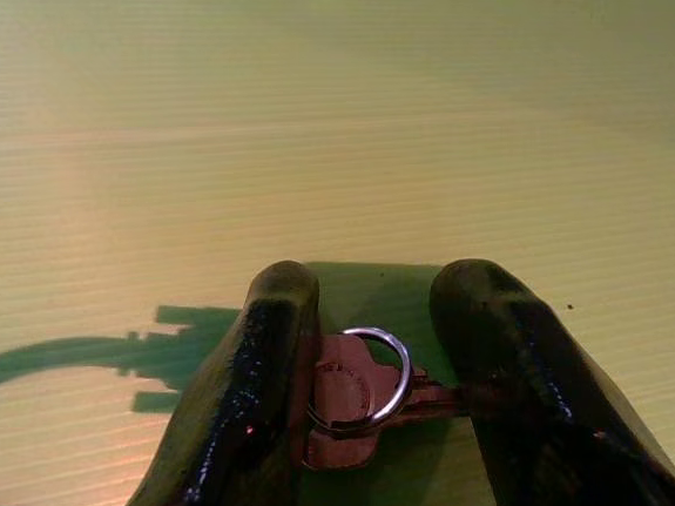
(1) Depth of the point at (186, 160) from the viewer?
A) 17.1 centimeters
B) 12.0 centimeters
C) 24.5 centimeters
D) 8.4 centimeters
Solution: B
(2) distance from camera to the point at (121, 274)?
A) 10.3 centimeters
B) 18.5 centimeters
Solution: A
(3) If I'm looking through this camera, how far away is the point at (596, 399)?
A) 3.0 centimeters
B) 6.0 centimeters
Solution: B
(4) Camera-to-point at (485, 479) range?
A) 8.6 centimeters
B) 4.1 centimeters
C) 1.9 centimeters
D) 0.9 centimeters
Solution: A
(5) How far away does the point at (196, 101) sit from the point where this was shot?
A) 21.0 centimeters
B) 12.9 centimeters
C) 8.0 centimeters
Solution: B
